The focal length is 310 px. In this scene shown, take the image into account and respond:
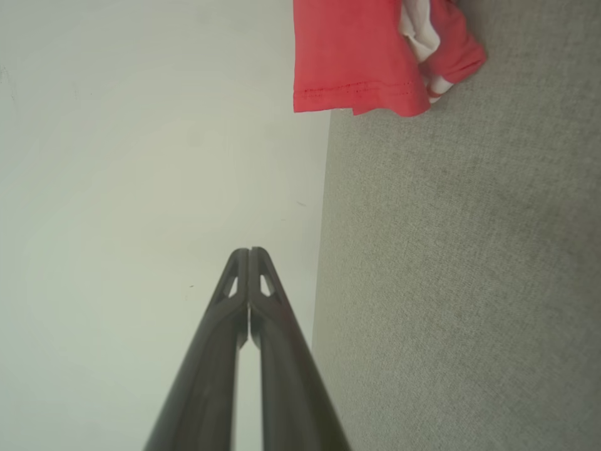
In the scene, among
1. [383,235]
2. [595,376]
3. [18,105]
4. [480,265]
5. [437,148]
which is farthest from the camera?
[18,105]

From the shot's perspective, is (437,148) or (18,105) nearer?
(437,148)

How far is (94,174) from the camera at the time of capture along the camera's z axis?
426 millimetres

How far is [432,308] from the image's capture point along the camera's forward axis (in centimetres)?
21.8

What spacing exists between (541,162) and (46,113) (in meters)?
0.53

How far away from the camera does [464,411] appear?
0.19m

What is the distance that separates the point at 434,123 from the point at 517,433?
184 millimetres

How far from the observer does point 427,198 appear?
0.23 meters

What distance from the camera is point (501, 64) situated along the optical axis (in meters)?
0.17

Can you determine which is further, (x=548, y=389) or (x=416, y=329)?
(x=416, y=329)

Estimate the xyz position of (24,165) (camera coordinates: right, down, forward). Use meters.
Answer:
(-0.399, -0.089, 0.401)

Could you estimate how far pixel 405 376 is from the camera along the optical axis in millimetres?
249

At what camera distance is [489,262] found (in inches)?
6.90

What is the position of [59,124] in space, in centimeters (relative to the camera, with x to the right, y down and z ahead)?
(-33.7, -14.4, 40.0)

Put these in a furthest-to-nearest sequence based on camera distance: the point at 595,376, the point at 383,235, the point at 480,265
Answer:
the point at 383,235 > the point at 480,265 > the point at 595,376

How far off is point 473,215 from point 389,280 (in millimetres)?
107

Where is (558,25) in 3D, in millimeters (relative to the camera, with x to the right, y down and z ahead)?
(107, -83, 142)

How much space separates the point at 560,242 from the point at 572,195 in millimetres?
19

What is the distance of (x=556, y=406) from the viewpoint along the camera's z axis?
138mm

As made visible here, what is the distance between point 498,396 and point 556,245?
0.09 metres

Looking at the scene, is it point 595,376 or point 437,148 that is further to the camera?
point 437,148

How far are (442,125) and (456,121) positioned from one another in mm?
13

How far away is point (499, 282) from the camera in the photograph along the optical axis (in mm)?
169
